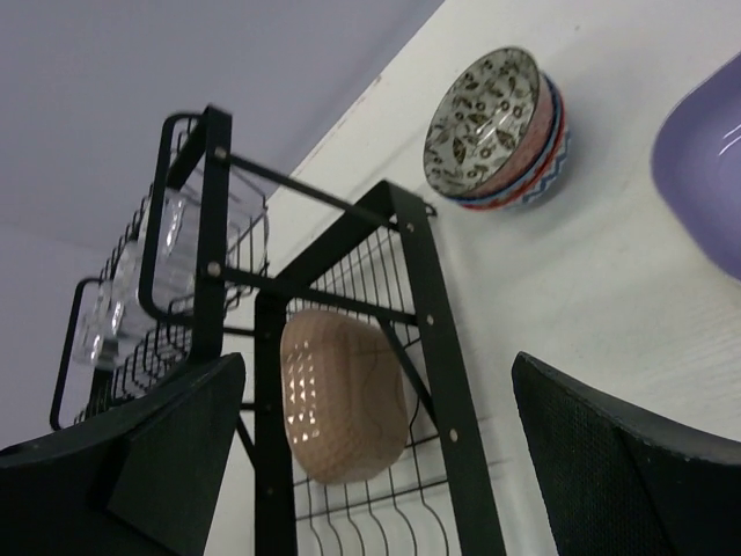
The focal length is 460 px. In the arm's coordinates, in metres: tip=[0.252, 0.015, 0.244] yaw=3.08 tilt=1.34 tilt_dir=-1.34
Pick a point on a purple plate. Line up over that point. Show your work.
Purple plate: at (706, 162)
Where the gripper would land: (655, 386)
Gap right in the picture ≈ 0.058 m
Gap up in the picture ≈ 0.129 m
Picture right, in the arm's axes = (cos(yaw), sin(yaw)) = (cos(3.08), sin(3.08)) = (-0.998, 0.062)
Picture up, in the arm's axes = (-sin(yaw), cos(yaw)) = (-0.062, -0.998)
Move = gap right * picture right + gap up * picture up = 0.058 * (-0.998, 0.062) + 0.129 * (-0.062, -0.998) = (-0.066, -0.125) m
New position = tip + move = (0.252, 0.015) + (-0.066, -0.125) = (0.186, -0.110) m
Length of the move = sqrt((-0.066)^2 + (-0.125)^2) = 0.141 m
Lined up before the move (within 0.02 m)? 0.141 >= 0.02, so no
